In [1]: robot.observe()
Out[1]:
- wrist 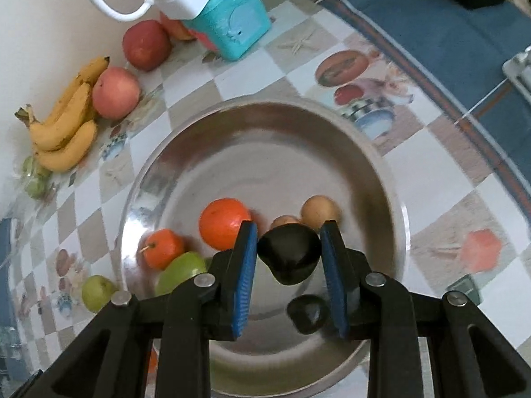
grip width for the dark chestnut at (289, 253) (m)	0.027
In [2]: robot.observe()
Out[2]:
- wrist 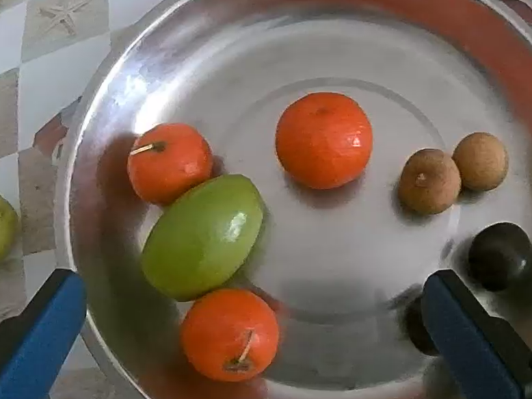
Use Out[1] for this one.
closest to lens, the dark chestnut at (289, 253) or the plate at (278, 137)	dark chestnut
